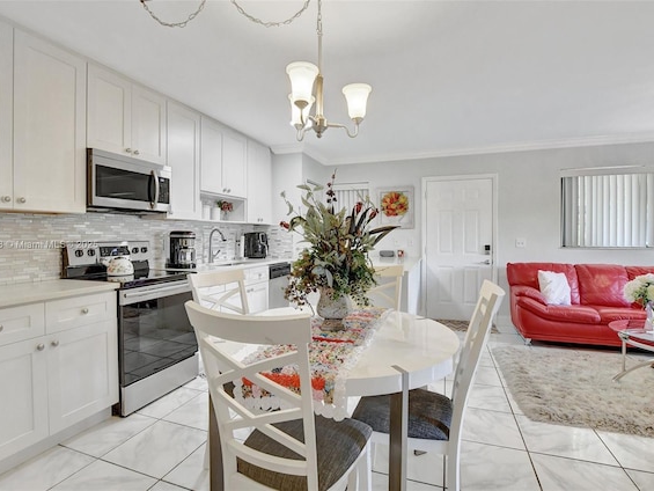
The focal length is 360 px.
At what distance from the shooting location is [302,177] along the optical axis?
468 centimetres

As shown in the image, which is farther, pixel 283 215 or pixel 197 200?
pixel 283 215

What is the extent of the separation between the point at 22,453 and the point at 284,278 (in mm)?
2757

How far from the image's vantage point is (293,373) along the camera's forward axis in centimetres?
115

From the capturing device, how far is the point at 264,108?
3289mm

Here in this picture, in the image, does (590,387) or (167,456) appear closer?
(167,456)

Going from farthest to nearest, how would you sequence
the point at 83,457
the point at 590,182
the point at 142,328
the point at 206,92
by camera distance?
the point at 590,182, the point at 206,92, the point at 142,328, the point at 83,457

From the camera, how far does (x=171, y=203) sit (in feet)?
10.1

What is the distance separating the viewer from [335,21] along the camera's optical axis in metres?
2.00

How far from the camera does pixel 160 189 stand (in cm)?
288

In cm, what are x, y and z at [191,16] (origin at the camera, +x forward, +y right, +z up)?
(193, -74, 124)

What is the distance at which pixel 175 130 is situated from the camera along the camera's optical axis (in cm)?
309

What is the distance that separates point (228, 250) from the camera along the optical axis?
4.30 metres

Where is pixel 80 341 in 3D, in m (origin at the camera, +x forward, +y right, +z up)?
(2.04, -1.43, -0.55)

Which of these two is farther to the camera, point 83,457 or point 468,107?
point 468,107

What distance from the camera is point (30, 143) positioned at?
6.76ft

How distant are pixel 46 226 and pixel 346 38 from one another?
2.32 metres

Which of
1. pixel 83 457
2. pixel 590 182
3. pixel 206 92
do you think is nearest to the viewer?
pixel 83 457

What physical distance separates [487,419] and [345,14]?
259cm

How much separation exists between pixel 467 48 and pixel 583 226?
3420 millimetres

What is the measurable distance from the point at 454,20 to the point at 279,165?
120 inches

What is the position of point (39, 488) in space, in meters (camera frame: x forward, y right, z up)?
(1.65, -1.35, -1.14)

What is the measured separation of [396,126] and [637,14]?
2.15 meters
